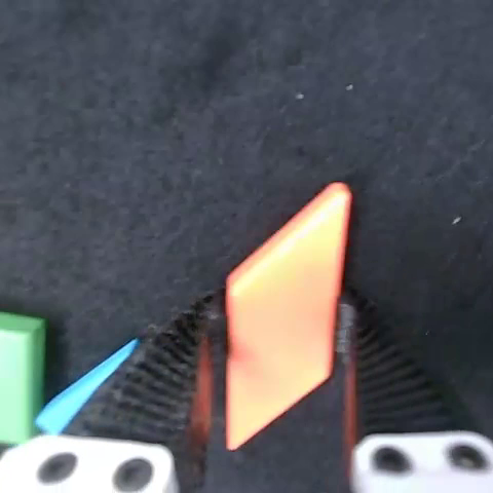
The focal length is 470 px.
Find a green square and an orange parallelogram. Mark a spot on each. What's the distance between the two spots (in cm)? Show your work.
Green square: pixel (4, 341), depth ≈ 11.7 cm
Orange parallelogram: pixel (286, 288), depth ≈ 11.4 cm
Gap across the image ≈ 7.1 cm
Depth gap = 11.7 - 11.4 = 0.3 cm
Total distance = sqrt(gap across the image^2 + depth gap^2) = sqrt(7.1^2 + 0.3^2) = 7.1 cm
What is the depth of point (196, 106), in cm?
10.7
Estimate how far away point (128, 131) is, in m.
0.109
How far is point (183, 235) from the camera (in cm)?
11.8
